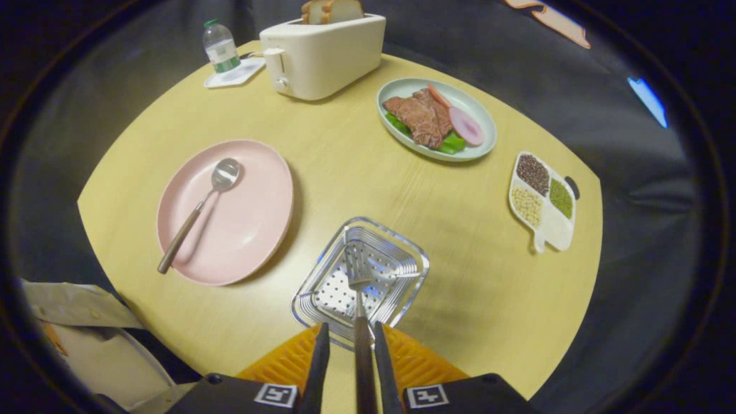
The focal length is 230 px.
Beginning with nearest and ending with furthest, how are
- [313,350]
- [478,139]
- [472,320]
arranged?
[313,350] → [472,320] → [478,139]

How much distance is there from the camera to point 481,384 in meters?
0.05

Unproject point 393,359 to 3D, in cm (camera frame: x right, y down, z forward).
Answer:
(1.3, 8.2, 8.7)

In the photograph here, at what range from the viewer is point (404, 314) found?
24.1 cm

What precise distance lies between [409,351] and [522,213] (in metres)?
0.28

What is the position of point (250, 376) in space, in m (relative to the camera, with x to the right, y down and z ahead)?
(-0.051, 0.082, 0.064)

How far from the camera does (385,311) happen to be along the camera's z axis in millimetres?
236

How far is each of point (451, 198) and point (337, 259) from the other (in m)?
0.17

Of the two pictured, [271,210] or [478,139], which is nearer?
[271,210]

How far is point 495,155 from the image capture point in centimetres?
33.7

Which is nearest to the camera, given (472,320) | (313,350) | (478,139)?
(313,350)

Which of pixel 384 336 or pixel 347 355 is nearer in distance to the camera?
pixel 384 336

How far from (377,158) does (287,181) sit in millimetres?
126

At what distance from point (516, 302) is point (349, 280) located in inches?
9.24

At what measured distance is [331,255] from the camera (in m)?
0.26

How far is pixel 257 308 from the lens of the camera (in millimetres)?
237

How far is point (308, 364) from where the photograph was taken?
3.21 inches

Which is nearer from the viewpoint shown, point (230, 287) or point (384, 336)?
point (384, 336)

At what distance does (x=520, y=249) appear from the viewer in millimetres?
277

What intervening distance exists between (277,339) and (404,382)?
0.742 feet

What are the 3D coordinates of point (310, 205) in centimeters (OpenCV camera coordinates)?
(-7.2, -0.4, 28.8)

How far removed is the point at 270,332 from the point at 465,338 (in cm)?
24.9

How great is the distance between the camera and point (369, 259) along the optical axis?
253mm
